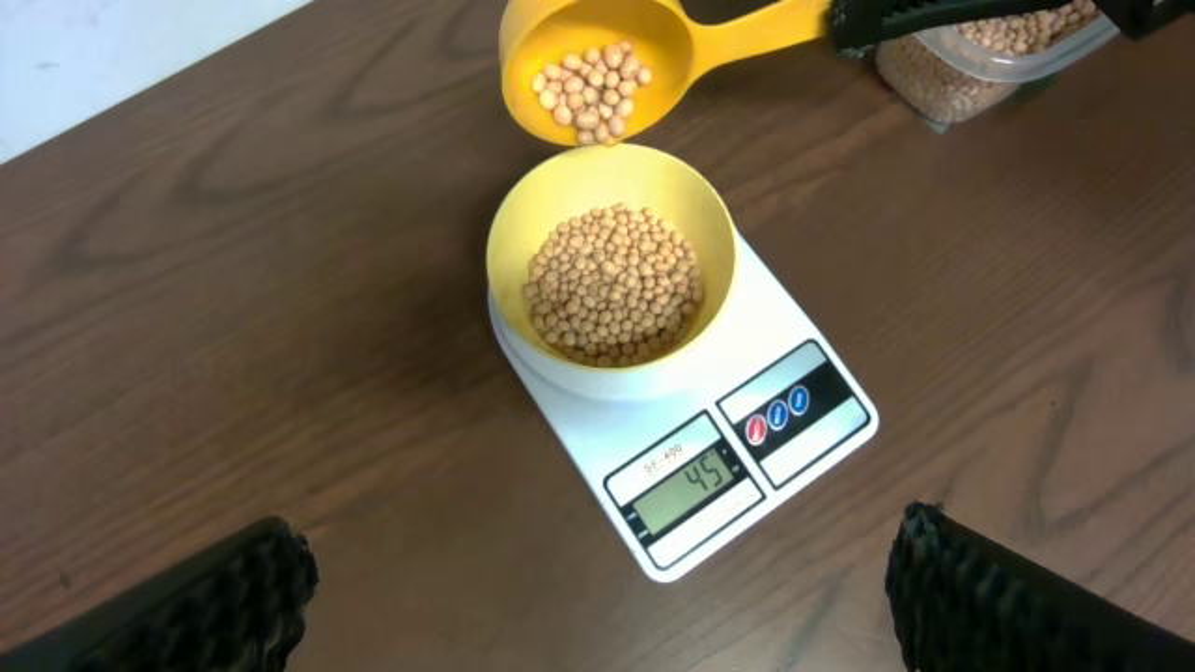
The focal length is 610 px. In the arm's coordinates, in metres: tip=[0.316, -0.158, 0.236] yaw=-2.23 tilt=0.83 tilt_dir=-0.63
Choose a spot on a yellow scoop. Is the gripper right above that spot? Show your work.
Yellow scoop: at (549, 28)
Going straight down, the gripper lands at: (610, 565)
Gap right in the picture ≈ -0.020 m
Gap up in the picture ≈ 0.167 m
Picture right, in the arm's axes = (cos(yaw), sin(yaw)) = (cos(-2.23), sin(-2.23)) = (-0.612, -0.790)
Picture up, in the arm's axes = (-sin(yaw), cos(yaw)) = (0.790, -0.612)
Move = gap right × picture right + gap up × picture up = -0.020 × (-0.612, -0.790) + 0.167 × (0.790, -0.612) = (0.144, -0.086) m
Target = tip + move = (0.316, -0.158) + (0.144, -0.086) = (0.460, -0.244) m
Length of the move = √(0.144² + (-0.086)²) = 0.168 m
Lined up (within 0.02 m)? 0.168 ≥ 0.02, so no
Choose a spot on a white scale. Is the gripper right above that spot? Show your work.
White scale: at (695, 458)
Going straight down, the gripper lands at: (610, 565)
Gap right in the picture ≈ 0.045 m
Gap up in the picture ≈ 0.054 m
Picture right, in the arm's axes = (cos(yaw), sin(yaw)) = (cos(-2.23), sin(-2.23)) = (-0.612, -0.790)
Picture up, in the arm's axes = (-sin(yaw), cos(yaw)) = (0.790, -0.612)
Move = gap right × picture right + gap up × picture up = 0.045 × (-0.612, -0.790) + 0.054 × (0.790, -0.612) = (0.015, -0.069) m
Target = tip + move = (0.316, -0.158) + (0.015, -0.069) = (0.331, -0.227) m
Length of the move = √(0.015² + (-0.069)²) = 0.071 m
Lined up (within 0.02 m)? 0.071 ≥ 0.02, so no
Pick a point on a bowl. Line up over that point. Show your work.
Bowl: at (624, 174)
Going straight down, the gripper lands at: (610, 565)
Gap right in the picture ≈ 0.006 m
Gap up in the picture ≈ 0.193 m
Picture right, in the arm's axes = (cos(yaw), sin(yaw)) = (cos(-2.23), sin(-2.23)) = (-0.612, -0.790)
Picture up, in the arm's axes = (-sin(yaw), cos(yaw)) = (0.790, -0.612)
Move = gap right × picture right + gap up × picture up = 0.006 × (-0.612, -0.790) + 0.193 × (0.790, -0.612) = (0.149, -0.123) m
Target = tip + move = (0.316, -0.158) + (0.149, -0.123) = (0.465, -0.281) m
Length of the move = √(0.149² + (-0.123)²) = 0.193 m
Lined up before the move (within 0.02 m)? 0.193 ≥ 0.02, so no
